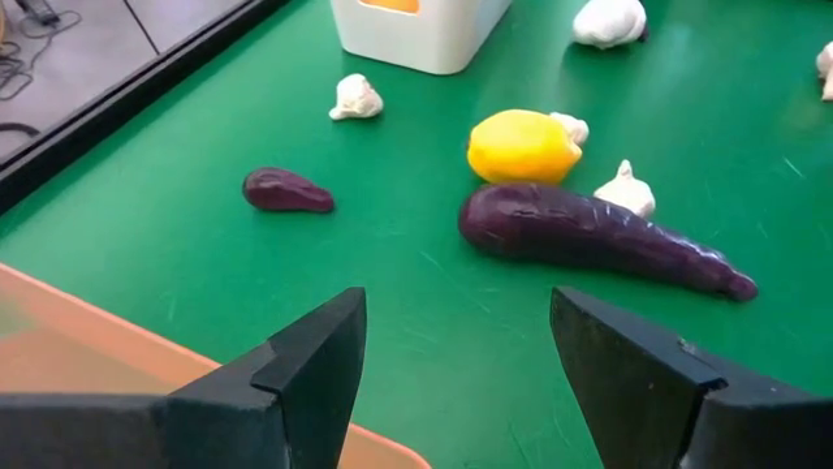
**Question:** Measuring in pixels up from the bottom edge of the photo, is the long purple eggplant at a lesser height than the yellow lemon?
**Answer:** Yes

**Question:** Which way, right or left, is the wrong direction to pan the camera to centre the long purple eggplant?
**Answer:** Left

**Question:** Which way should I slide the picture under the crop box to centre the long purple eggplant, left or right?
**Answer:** Left

